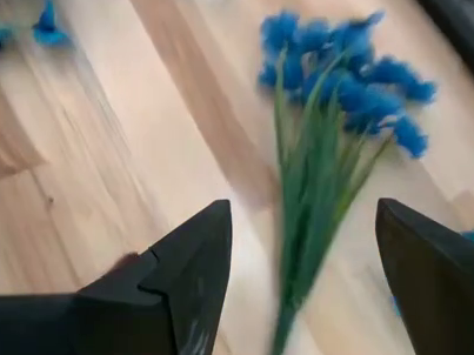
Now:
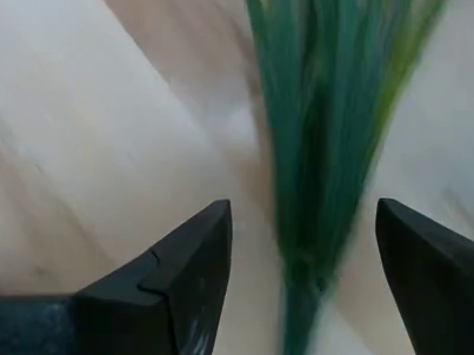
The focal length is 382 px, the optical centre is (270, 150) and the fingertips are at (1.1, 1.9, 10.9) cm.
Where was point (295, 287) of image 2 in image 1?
[284, 301]
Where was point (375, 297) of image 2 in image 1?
[325, 317]
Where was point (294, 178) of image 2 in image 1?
[290, 247]
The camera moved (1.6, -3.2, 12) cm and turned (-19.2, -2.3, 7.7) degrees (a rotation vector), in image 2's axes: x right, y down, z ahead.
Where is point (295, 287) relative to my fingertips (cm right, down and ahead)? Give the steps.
In image 1: (284, 301)
Lens distortion: small
With the camera's turn undone = (284, 301) rotated by (19.2, 2.3, -7.7) degrees = (309, 162)
Shift in y = 162 - 287 = -125 px
Pixels from centre = 162 - 150 = 12 px
Depth = (focal length * move down - pixels from centre * move ahead) / shift = (382 * (-3.2) - 12 * 12) / (-125) = (-1222.4 - 144) / (-125) = -1366.4 / (-125) = 10.9 cm
Right of the camera = (x - centre x) * depth / focal length = (295 - 270) * 10.9 / 382 = 0.7 cm
Down from the camera = (y - centre y) * depth / focal length = (287 - 150) * 10.9 / 382 = 3.9 cm
Offset = (right, down, depth) - fingertips = (0.7, 3.9, 10.9) - (1.1, 1.9, 10.9) = (-0.4, 2.0, 0.0) cm
Between the fingers? no
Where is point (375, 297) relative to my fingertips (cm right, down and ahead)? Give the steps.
In image 1: (325, 317)
Lens distortion: small
With the camera's turn undone = (325, 317) rotated by (19.2, 2.3, -7.7) degrees = (348, 171)
Shift in y = 171 - 297 = -126 px
Pixels from centre = 171 - 150 = 21 px
Depth = (focal length * move down - pixels from centre * move ahead) / shift = (382 * (-3.2) - 21 * 12) / (-126) = (-1222.4 - 252) / (-126) = -1474.4 / (-126) = 11.7 cm
Right of the camera = (x - centre x) * depth / focal length = (375 - 270) * 11.7 / 382 = 3.2 cm
Down from the camera = (y - centre y) * depth / focal length = (297 - 150) * 11.7 / 382 = 4.5 cm
Offset = (right, down, depth) - fingertips = (3.2, 4.5, 11.7) - (1.1, 1.9, 10.9) = (2.1, 2.6, 0.8) cm
Between the fingers? no
